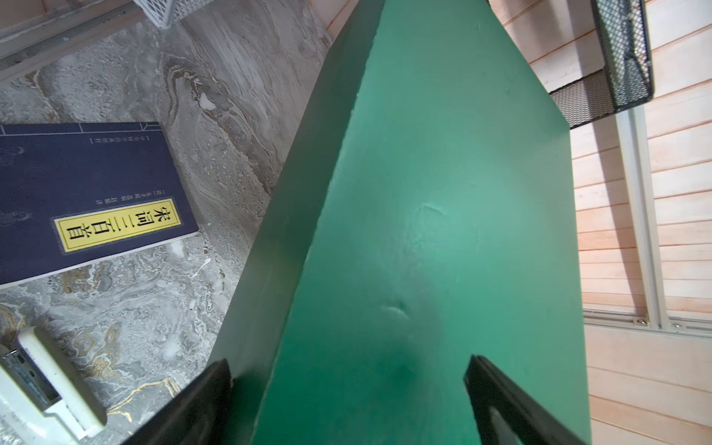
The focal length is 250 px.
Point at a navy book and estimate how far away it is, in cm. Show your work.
Pixel: (95, 201)
Edge pixels: (96, 123), (99, 260)
Apparent size = sqrt((99 - 96)**2 + (260 - 123)**2) = 137 px
Actual size ~ 13.6 cm
Distance = focal length * actual size / apparent size = 250 * 13.6 / 137 = 24.8 cm
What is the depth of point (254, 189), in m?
0.361
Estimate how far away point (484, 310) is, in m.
0.121
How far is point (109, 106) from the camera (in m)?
0.274
